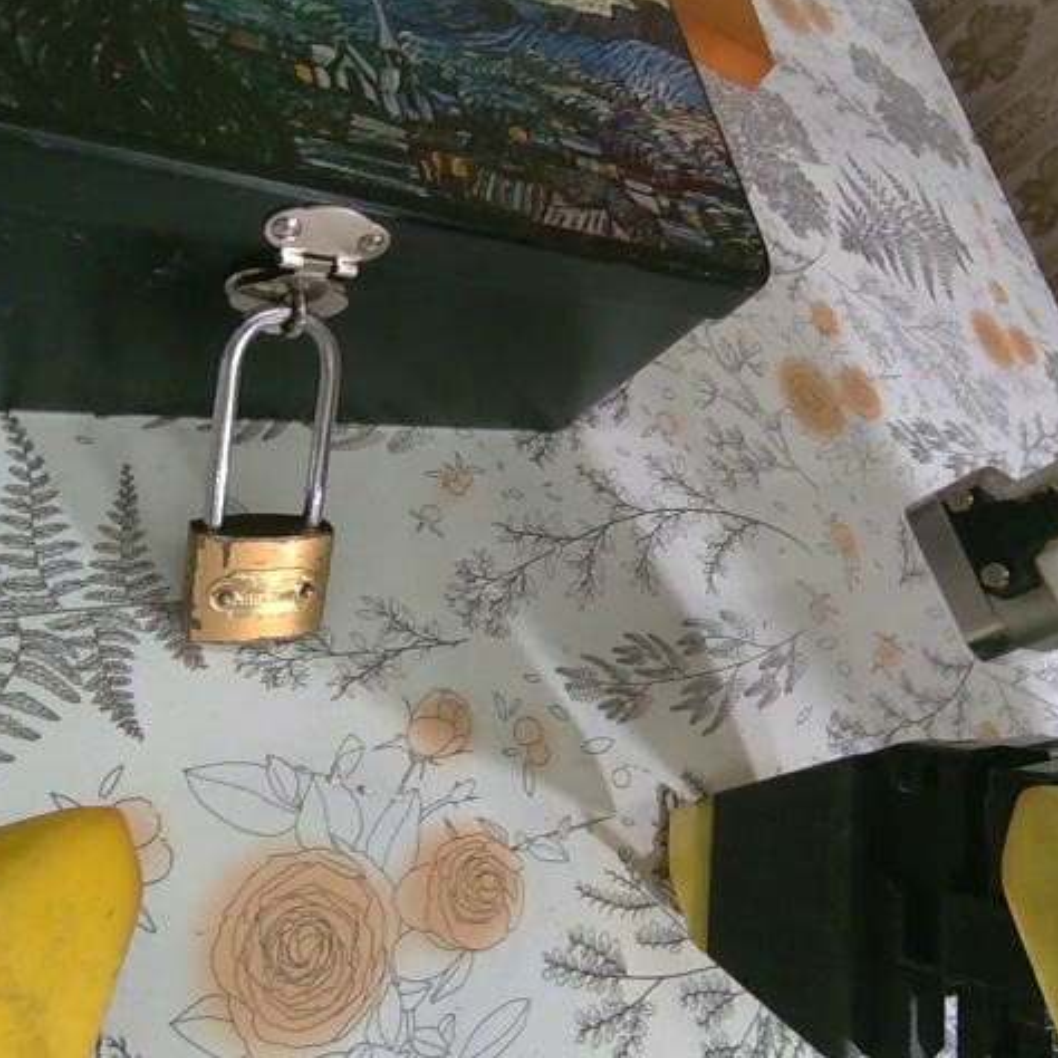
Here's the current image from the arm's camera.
distance from camera to the padlock? Answer in a sentence.
=> In this image, the depth of the padlock is roughly 182 mm.
What's the minimum gripper opening that fits around the padlock? Answer in a sentence.
=> The width across the padlock works out to 24 mm.
What is the length of the padlock at its widest or tallest, whichever is longer? Answer in a sentence.
=> Taking its longest dimension, the padlock measures about 70 mm.
How far from the camera would you say the Starry Night box is? Answer in a sentence.
=> Along the camera's viewing axis, the Starry Night box is 125 mm out.
